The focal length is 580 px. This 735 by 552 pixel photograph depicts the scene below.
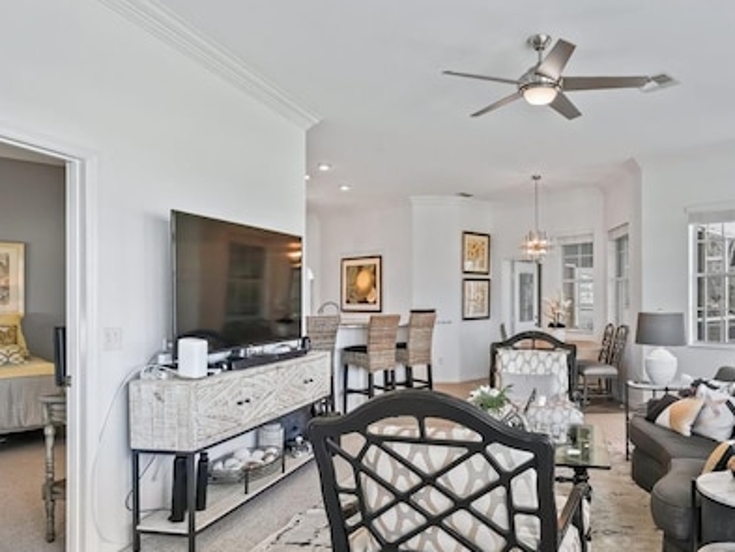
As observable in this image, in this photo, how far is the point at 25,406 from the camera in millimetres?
5556

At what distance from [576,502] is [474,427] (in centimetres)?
69

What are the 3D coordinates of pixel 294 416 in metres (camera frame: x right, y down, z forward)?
(-0.53, 1.10, 4.62)

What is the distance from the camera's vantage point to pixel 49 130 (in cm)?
301

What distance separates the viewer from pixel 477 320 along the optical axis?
9160mm

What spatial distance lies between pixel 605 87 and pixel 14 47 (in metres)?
2.90

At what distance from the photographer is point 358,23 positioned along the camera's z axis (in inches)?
135

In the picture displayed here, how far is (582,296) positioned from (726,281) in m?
2.94

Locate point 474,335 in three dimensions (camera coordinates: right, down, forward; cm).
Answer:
(173, 96, 908)

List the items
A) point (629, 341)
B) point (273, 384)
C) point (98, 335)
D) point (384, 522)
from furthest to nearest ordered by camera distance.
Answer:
point (629, 341), point (273, 384), point (98, 335), point (384, 522)

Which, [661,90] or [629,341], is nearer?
[661,90]

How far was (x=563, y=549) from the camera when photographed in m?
1.85

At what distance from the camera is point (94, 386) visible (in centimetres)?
319

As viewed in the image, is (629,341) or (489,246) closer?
(629,341)

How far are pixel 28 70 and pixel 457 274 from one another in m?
6.70

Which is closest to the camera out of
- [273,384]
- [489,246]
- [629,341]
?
[273,384]

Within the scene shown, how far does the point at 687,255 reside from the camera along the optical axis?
19.0ft

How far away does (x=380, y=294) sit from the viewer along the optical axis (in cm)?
950

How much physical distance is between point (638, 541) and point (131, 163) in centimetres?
343

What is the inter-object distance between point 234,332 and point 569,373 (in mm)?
2587

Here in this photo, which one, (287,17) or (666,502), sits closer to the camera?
(666,502)

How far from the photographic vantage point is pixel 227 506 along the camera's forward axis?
3.49 m

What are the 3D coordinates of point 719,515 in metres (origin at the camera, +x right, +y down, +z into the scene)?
(1.49, 1.02, 2.23)
